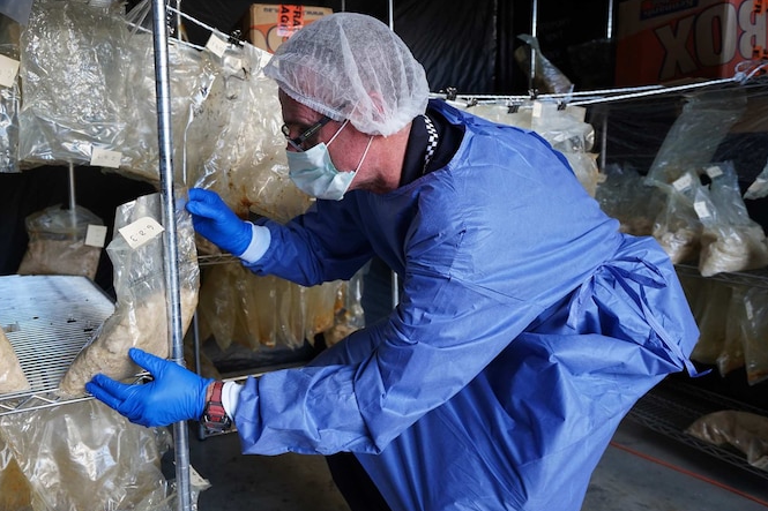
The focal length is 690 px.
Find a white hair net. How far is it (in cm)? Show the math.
Position in the image: (352, 73)
Opposite edges: (278, 47), (426, 99)
Size in pixels = √((426 − 278)² + (99 − 47)²) = 157 px
Physical size ≈ 22.7 cm
Distance from the camera = focal length × physical size ÷ size in pixels = 690 × 22.7 ÷ 157 = 99.8 cm
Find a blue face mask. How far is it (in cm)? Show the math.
Position in the image: (321, 171)
Opposite edges: (289, 174), (360, 167)
Size in pixels = √((360 − 289)² + (174 − 167)²) = 71 px
Physical size ≈ 10.9 cm
Distance from the camera = focal length × physical size ÷ size in pixels = 690 × 10.9 ÷ 71 = 105.9 cm
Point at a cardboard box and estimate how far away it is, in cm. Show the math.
Position in the image: (277, 23)
Opposite edges: (244, 32), (332, 9)
Size in pixels = √((332 − 244)² + (32 − 9)²) = 91 px
Physical size ≈ 24.4 cm
Distance from the camera = focal length × physical size ÷ size in pixels = 690 × 24.4 ÷ 91 = 185.0 cm
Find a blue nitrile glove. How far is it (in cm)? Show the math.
Position in the image: (154, 393)
Opposite edges: (84, 386), (204, 395)
Size in pixels = √((204 − 84)² + (395 − 386)²) = 120 px
Physical size ≈ 17.0 cm
Distance from the camera = focal length × physical size ÷ size in pixels = 690 × 17.0 ÷ 120 = 97.8 cm
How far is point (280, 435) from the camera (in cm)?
94.7
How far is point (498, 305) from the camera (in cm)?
95.7
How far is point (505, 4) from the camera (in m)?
2.440
